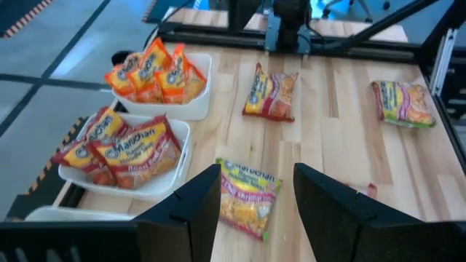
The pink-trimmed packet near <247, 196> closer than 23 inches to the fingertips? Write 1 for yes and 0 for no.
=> 1
